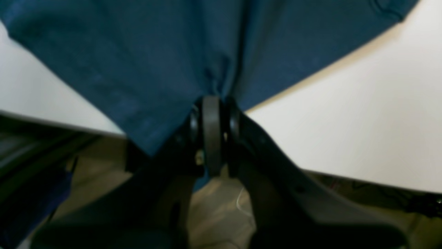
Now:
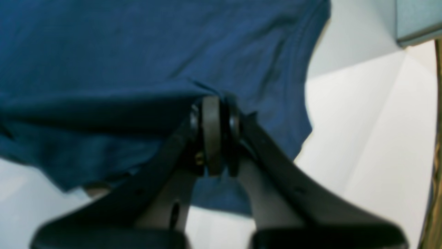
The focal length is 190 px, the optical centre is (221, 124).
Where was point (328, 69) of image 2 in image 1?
out of view
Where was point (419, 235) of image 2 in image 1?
out of view
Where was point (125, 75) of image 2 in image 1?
out of view
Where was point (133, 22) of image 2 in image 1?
out of view
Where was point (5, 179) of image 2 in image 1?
out of view
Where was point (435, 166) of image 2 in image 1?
out of view
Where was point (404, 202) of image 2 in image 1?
out of view
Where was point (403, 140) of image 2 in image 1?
out of view
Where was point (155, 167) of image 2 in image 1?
on the gripper
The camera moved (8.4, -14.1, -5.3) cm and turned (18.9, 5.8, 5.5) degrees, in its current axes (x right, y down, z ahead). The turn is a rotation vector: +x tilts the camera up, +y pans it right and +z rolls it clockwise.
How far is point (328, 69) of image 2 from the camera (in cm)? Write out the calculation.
Same point in image 1: out of view, so can't triangulate
Depth ≈ 22.2 cm
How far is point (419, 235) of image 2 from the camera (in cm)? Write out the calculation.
Same point in image 1: out of view, so can't triangulate
Depth ≈ 24.3 cm
